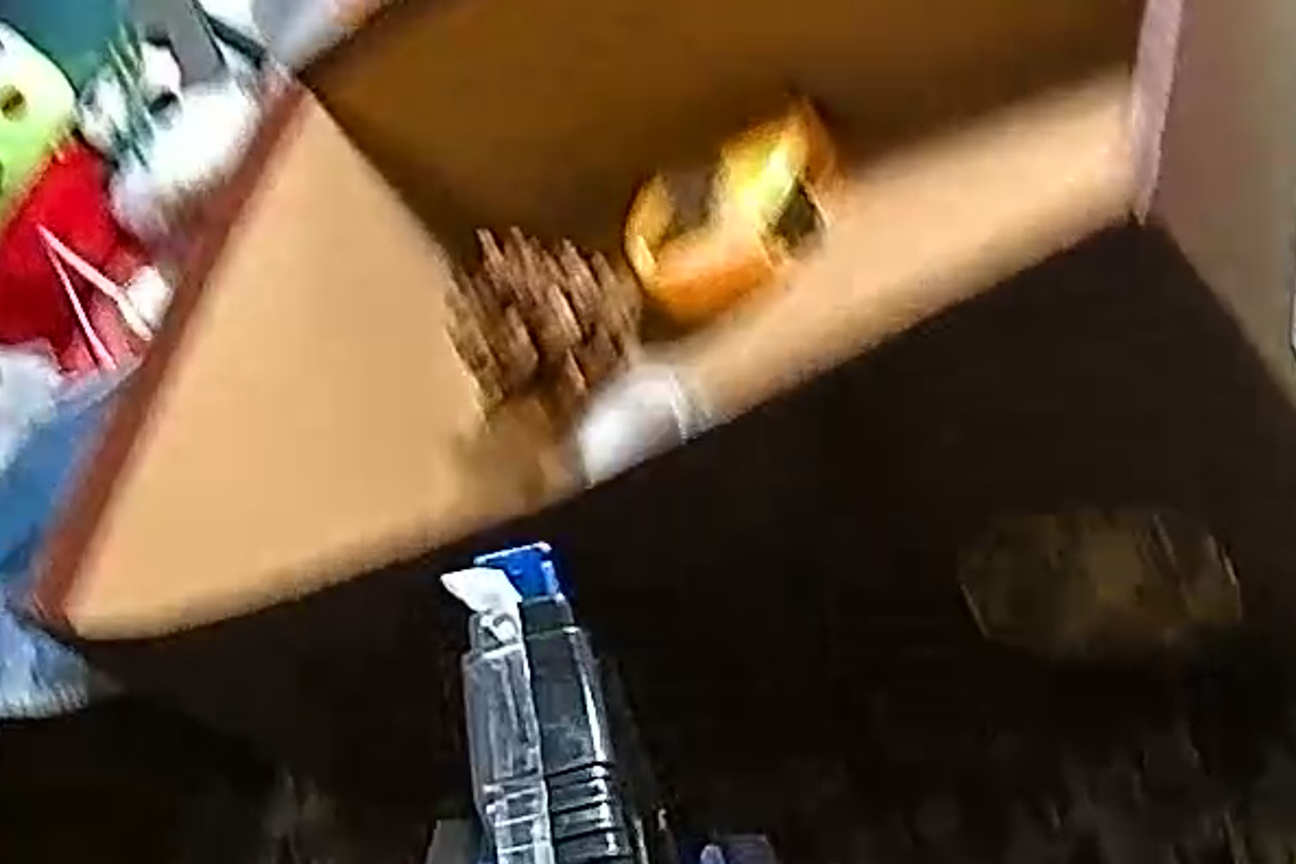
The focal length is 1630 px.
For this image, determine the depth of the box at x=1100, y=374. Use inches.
Around 7.8 inches.
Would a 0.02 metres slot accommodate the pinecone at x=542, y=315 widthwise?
No
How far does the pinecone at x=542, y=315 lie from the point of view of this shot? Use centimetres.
The pinecone at x=542, y=315 sits about 44.1 centimetres away.
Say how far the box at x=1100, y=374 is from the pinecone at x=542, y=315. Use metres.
Approximately 0.259 metres.
